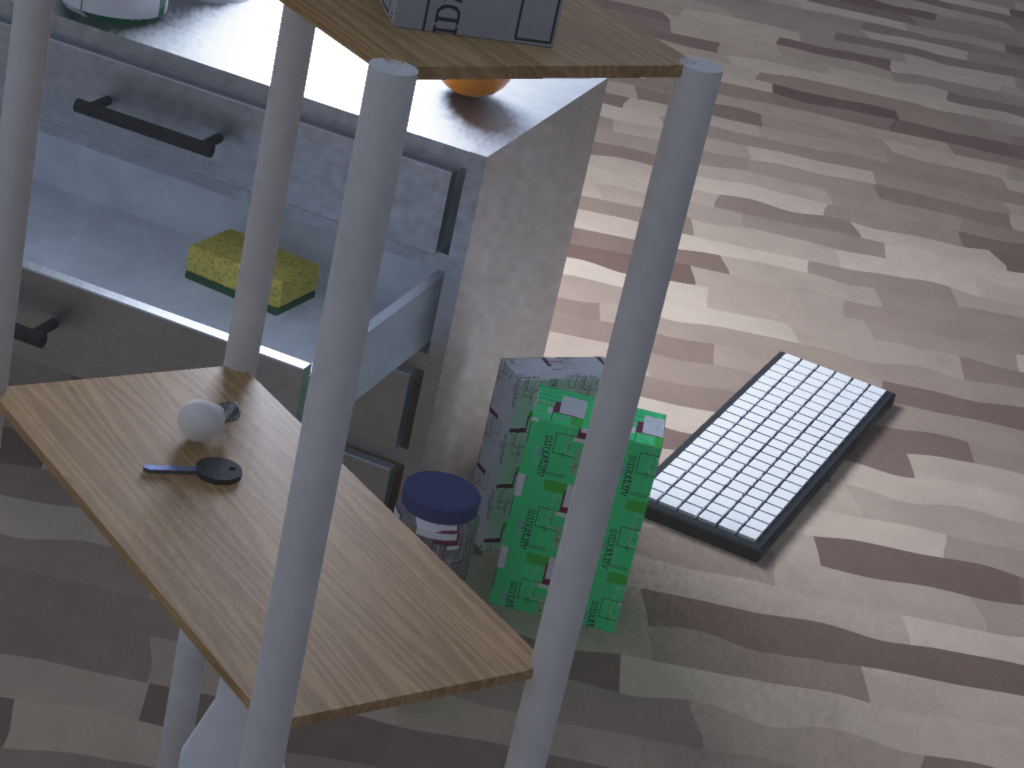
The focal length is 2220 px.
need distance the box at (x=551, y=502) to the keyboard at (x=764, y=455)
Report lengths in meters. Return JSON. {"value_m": 0.41}
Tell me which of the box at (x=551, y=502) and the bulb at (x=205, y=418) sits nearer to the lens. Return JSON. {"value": "bulb"}
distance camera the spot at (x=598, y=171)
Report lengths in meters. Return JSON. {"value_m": 2.76}
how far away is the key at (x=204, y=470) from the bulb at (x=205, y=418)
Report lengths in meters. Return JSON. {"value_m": 0.04}
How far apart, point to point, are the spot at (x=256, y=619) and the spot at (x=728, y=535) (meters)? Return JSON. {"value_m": 0.90}
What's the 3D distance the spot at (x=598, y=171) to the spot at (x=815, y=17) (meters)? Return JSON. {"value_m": 1.05}
